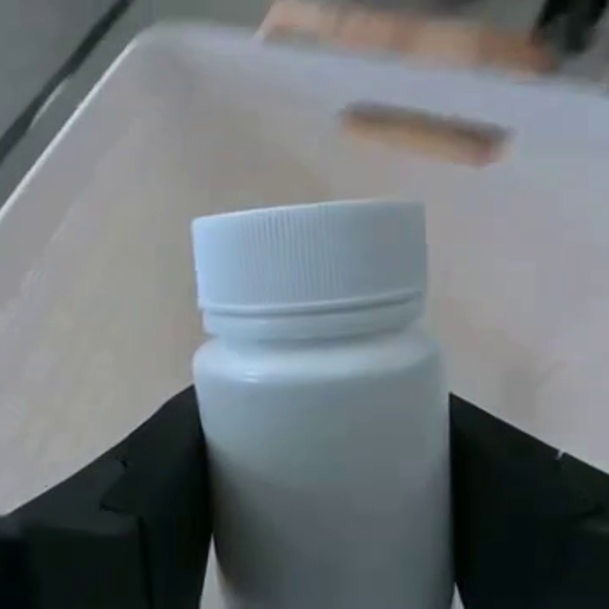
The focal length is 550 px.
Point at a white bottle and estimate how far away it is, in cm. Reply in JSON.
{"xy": [318, 430], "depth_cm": 7.5}
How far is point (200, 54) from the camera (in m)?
0.30
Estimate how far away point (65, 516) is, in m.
0.06
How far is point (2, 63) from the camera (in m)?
1.85
